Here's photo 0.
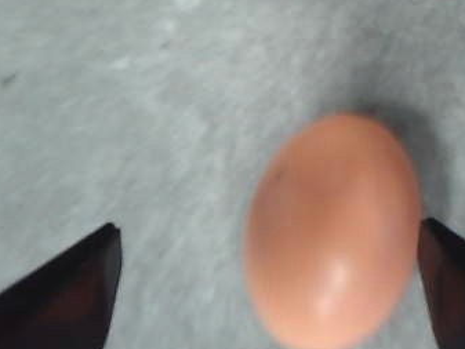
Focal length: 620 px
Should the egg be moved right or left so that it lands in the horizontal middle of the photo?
left
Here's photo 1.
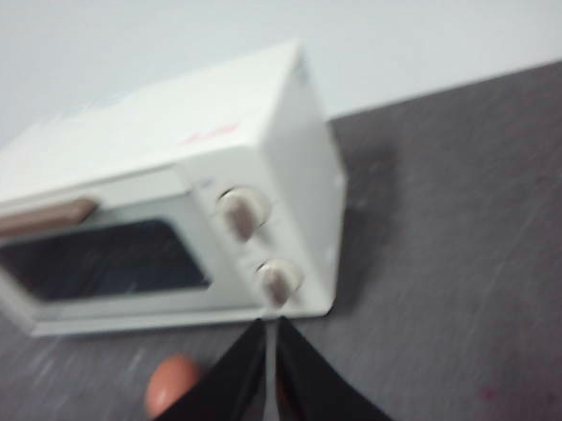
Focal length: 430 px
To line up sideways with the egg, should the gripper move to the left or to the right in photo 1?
left
